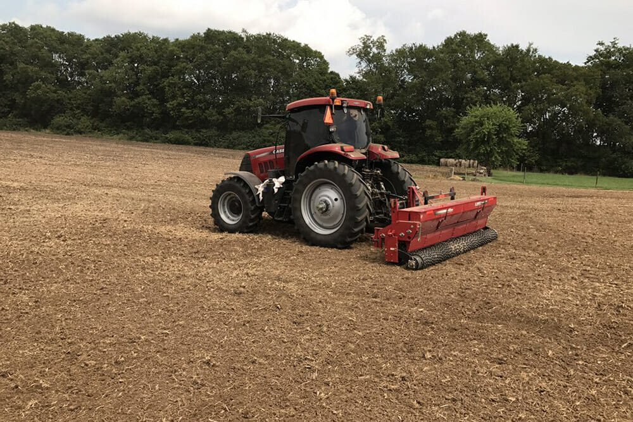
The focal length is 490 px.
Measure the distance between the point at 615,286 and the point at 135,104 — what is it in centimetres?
5212

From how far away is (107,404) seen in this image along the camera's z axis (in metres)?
3.09

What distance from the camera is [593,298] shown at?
5012 millimetres

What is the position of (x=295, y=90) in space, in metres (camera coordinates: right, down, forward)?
(-2.24, -12.68, 52.06)

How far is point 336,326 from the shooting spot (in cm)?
427

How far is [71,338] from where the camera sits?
398 centimetres

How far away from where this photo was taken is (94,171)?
56.0 ft

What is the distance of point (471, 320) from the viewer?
444cm

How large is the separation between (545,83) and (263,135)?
26.4 metres

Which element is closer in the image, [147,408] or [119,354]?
[147,408]

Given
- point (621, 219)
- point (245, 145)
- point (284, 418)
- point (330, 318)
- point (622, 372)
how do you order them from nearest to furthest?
point (284, 418) < point (622, 372) < point (330, 318) < point (621, 219) < point (245, 145)

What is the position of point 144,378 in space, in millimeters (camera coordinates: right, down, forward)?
(-1176, 1148, 3381)

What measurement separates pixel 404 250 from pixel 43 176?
1198 cm

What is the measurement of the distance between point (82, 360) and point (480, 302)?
3.58 m

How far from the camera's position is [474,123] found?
103 feet

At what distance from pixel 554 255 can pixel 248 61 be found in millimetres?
48381

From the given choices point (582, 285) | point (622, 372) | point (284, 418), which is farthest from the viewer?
point (582, 285)

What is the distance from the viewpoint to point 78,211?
30.2ft

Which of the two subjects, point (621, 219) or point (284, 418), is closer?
point (284, 418)

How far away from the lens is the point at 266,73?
170 ft

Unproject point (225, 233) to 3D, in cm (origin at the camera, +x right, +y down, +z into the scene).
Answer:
(-151, 38, 813)

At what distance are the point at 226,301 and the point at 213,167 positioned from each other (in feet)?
63.5

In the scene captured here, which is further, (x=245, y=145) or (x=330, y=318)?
(x=245, y=145)
